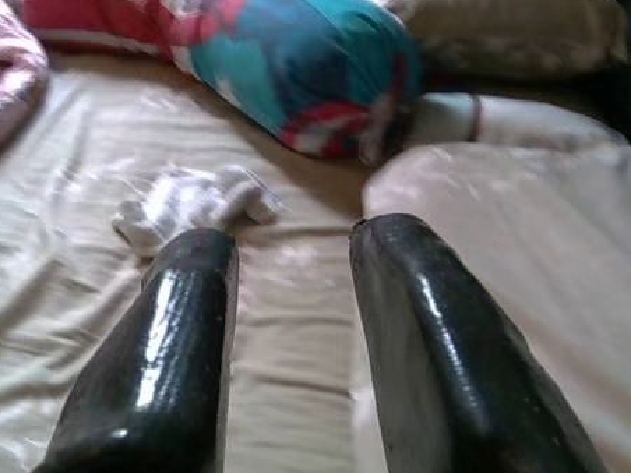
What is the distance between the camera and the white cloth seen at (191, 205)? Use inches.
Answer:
27 in
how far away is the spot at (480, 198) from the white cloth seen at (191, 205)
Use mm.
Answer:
339 mm
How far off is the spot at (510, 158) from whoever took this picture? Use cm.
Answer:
58 cm
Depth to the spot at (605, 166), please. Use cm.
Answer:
56 cm
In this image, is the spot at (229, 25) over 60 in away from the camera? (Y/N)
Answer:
N
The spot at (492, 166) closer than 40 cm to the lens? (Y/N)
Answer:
N
